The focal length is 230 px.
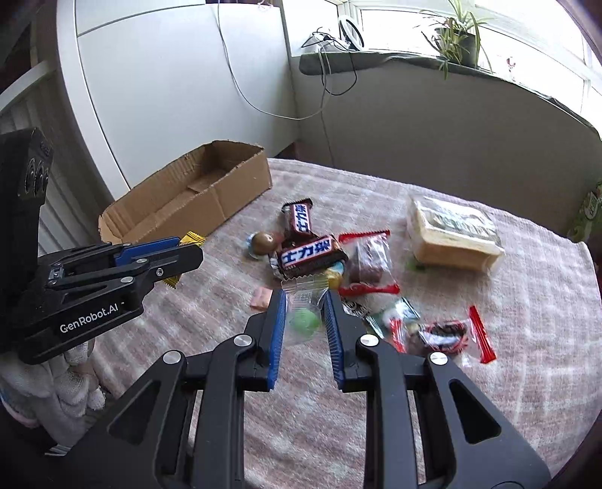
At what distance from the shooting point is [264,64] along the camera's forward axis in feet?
1.756

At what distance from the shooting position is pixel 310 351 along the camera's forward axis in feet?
0.574

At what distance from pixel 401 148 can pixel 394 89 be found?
0.617 ft

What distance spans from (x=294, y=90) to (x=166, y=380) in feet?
2.761

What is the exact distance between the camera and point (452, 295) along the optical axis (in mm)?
189

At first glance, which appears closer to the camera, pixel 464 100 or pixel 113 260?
pixel 113 260

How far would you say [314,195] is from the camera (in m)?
0.324

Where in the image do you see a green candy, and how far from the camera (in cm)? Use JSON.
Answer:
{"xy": [305, 320], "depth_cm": 11.3}

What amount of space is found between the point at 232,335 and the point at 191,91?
1.593ft

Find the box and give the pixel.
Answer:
(188, 196)

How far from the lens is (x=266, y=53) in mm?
521

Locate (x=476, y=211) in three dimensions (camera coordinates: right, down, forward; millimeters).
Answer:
(211, -31, 221)

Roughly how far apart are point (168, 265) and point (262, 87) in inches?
24.90

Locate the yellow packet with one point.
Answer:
[190,241]

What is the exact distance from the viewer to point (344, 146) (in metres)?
0.744

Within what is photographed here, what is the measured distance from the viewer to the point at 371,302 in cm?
20.1

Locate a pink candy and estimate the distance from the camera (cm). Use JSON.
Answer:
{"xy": [262, 299], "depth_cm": 21.2}

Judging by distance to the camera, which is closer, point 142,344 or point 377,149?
point 142,344

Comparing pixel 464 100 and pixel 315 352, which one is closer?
pixel 315 352

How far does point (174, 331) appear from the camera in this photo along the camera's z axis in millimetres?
194

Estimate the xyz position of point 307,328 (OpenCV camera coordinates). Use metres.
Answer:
(0.003, 0.046, 0.111)
